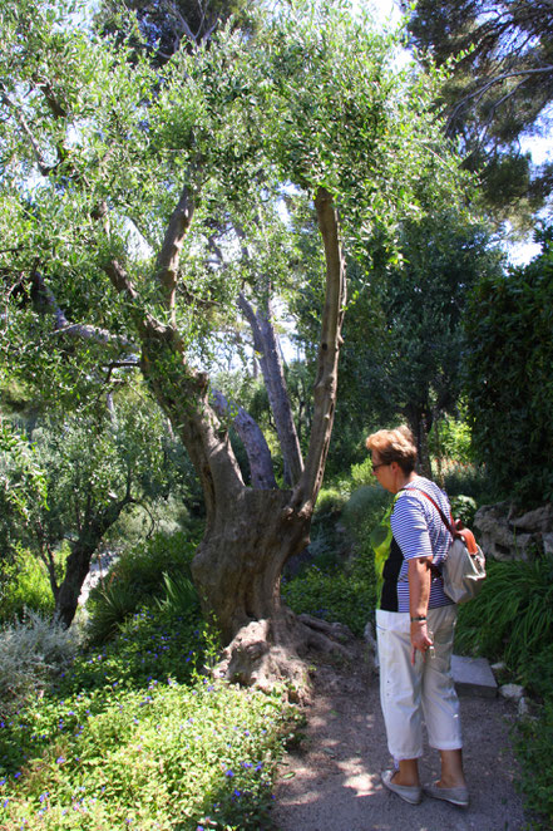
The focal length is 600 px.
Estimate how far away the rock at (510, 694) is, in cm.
400.8
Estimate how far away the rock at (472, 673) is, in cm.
417.6
